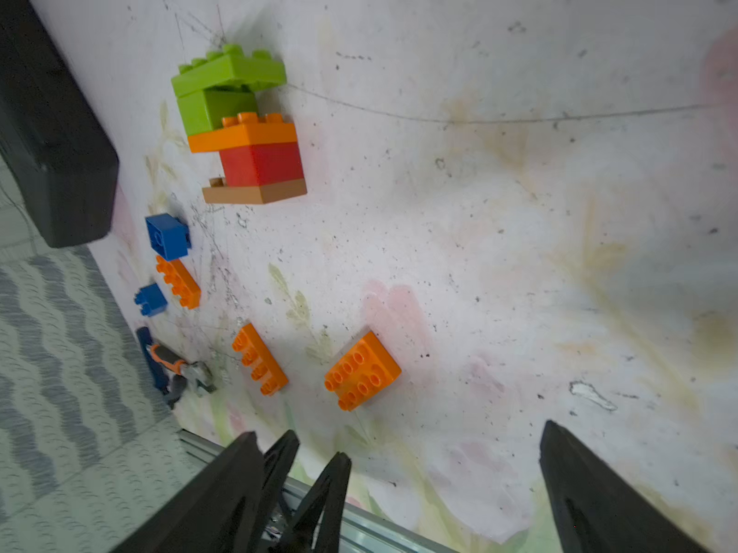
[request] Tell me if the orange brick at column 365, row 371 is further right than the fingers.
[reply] no
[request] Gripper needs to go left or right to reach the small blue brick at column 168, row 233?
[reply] My answer: left.
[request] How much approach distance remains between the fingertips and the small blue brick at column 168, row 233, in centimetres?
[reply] 20.9 centimetres.
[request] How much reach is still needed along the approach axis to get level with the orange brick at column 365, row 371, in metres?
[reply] The orange brick at column 365, row 371 is 0.091 metres ahead.
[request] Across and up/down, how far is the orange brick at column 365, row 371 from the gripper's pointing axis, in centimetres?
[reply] Shift 2.4 centimetres left and 5.8 centimetres down.
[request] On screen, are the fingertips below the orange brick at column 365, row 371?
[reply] Yes.
